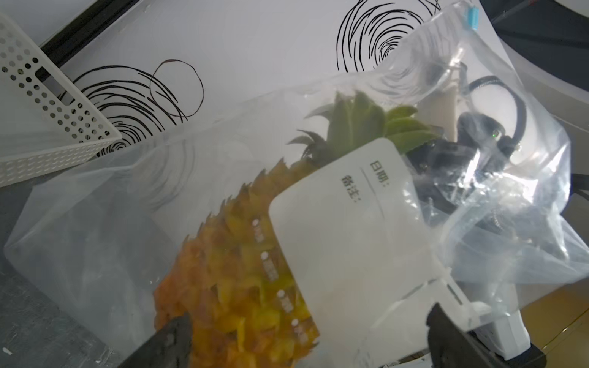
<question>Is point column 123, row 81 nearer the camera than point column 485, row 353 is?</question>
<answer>No</answer>
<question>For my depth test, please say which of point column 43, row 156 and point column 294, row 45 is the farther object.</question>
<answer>Point column 294, row 45</answer>
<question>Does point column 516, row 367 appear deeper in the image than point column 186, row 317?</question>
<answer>Yes</answer>
